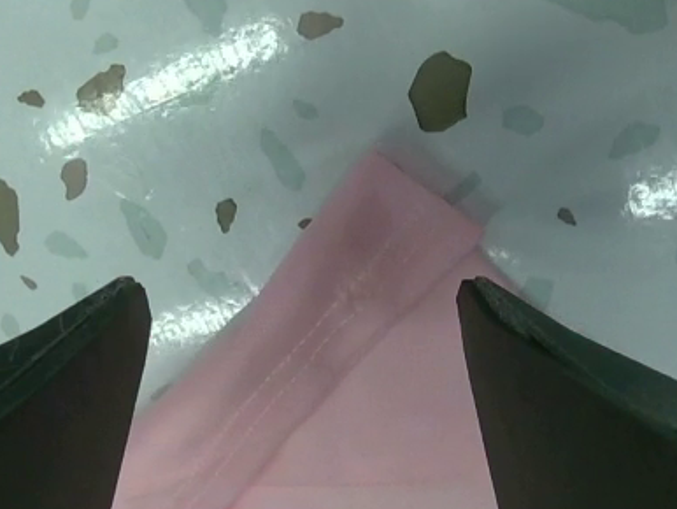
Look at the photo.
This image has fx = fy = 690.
Query: Compare the spot at pixel 300,320 with the spot at pixel 283,90: which one is closer to the camera? Answer in a sentence.
Result: The spot at pixel 283,90 is the nearer one.
Query: what depth is the spot at pixel 444,301 at
A rough figure will do. Tell me briefly.
Result: Maybe 0.18 metres.
Query: How big is the depth gap between the spot at pixel 197,83 and the spot at pixel 504,388? A rough figure will do. Tell me briefly.
Result: Around 0.06 metres deeper.
Query: How far away from the viewer does the spot at pixel 455,401 sit? A rough figure will do. Tell me briefly.
Result: Approximately 0.19 metres.
Query: Tell me the distance between the spot at pixel 504,388 and the spot at pixel 300,320. A rough figure will do. Tell me briefly.
Result: 0.09 metres or so.
Query: Estimate depth: the spot at pixel 611,164. A rough figure will do. Tell me briefly.
Result: Close to 0.16 metres.
Query: Taking depth into account, what's the distance between the spot at pixel 444,301 and the spot at pixel 197,83? A rough figure will do. Tell me briefly.
Result: Looks like 0.09 metres.
